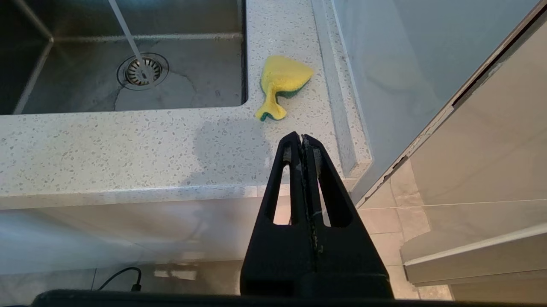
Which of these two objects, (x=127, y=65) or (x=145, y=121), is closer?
(x=145, y=121)

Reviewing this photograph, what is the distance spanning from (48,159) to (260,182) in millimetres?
230

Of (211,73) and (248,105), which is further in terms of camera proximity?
(211,73)

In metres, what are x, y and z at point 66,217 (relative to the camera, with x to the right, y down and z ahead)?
(-0.260, 0.076, 0.346)

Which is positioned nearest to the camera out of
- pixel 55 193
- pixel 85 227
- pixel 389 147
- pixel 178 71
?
pixel 389 147

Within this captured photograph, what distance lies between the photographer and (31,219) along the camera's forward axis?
346 millimetres

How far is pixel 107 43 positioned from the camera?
0.687 meters

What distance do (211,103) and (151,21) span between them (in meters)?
0.265

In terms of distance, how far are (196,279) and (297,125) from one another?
832 mm

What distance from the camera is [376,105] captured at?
261 millimetres

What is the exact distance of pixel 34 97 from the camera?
0.605 meters

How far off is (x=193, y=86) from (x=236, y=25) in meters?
0.198

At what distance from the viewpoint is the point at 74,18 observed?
638 millimetres

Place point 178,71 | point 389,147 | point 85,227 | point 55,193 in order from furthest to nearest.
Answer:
1. point 178,71
2. point 85,227
3. point 55,193
4. point 389,147

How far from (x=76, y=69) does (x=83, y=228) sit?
442 mm

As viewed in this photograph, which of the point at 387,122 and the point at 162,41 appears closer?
the point at 387,122

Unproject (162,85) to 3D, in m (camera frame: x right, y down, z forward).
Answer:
(-0.254, -0.163, 0.632)

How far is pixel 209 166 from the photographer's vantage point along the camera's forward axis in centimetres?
29.8

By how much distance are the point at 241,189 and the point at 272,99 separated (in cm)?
10.6

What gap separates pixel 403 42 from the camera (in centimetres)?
20.9

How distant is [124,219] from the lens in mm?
365

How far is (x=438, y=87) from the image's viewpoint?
0.175 m

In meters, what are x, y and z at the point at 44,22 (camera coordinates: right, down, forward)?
(-0.533, -0.311, 0.643)
